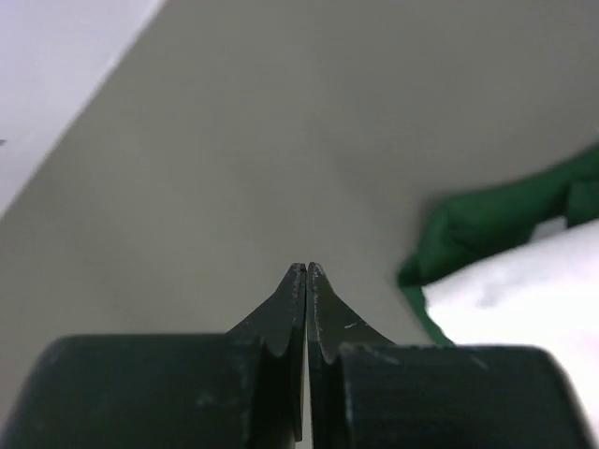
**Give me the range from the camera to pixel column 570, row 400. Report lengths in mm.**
Roughly 31 mm from the viewpoint.

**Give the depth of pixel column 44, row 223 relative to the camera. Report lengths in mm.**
It's about 300 mm away.

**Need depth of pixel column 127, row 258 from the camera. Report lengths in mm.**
273 mm or so.

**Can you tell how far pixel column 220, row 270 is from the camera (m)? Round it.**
The depth is 0.25 m.

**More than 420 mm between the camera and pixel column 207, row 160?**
no

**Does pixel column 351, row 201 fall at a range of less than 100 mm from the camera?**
no

